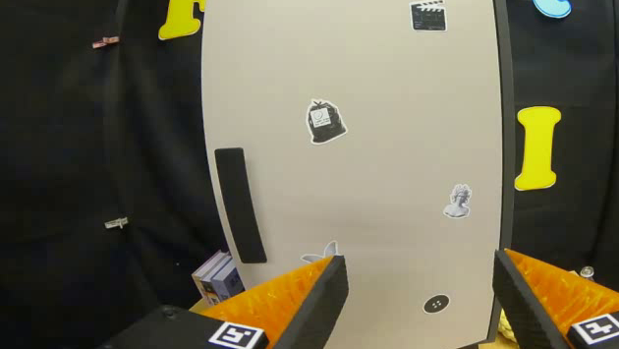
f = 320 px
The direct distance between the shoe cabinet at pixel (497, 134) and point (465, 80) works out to 0.08 meters.
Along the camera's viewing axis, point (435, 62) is 0.30 meters out.
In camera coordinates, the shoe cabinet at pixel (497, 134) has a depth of 0.32 meters.
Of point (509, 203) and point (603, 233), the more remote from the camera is point (603, 233).
